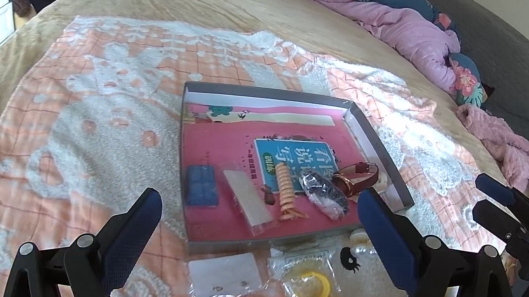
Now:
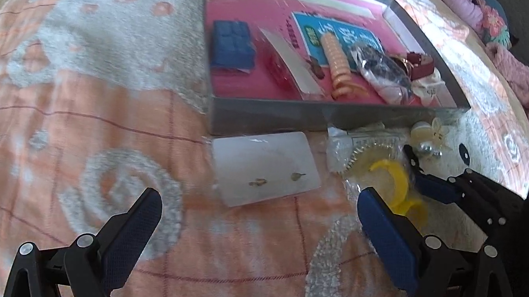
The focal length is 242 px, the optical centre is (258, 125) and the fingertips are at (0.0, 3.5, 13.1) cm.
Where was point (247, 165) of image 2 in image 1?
[211, 277]
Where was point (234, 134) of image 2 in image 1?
[203, 256]
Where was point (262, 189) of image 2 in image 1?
[221, 292]
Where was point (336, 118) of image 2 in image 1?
[277, 241]
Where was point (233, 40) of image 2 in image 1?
[201, 186]
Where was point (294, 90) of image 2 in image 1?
[246, 225]
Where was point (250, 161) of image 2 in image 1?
[213, 276]
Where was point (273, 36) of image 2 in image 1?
[234, 174]
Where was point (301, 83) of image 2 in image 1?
[251, 219]
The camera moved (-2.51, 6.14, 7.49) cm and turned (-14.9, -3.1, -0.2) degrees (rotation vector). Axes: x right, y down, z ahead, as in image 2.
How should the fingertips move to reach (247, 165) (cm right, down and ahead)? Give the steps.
Same point in image 1: (211, 277)
Lens distortion: too large to triangulate
Depth ≈ 13.5 cm
Right of the camera = (x - centre x) · depth / focal length = (247 - 258) · 13.5 / 242 = -0.6 cm
Down from the camera = (y - centre y) · depth / focal length = (165 - 125) · 13.5 / 242 = 2.2 cm
From the fingertips = (right, down, depth) - fingertips = (-0.6, 2.2, 13.5) - (0.0, 3.5, 13.1) = (-0.6, -1.3, 0.4) cm
Between the fingers? maybe
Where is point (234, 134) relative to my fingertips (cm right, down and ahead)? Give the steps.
Same point in image 1: (203, 256)
Lens distortion: too large to triangulate
Depth ≈ 15.8 cm
Right of the camera = (x - centre x) · depth / focal length = (234 - 258) · 15.8 / 242 = -1.6 cm
Down from the camera = (y - centre y) · depth / focal length = (134 - 125) · 15.8 / 242 = 0.6 cm
From the fingertips = (right, down, depth) - fingertips = (-1.6, 0.6, 15.8) - (0.0, 3.5, 13.1) = (-1.6, -2.9, 2.7) cm
Between the fingers? no
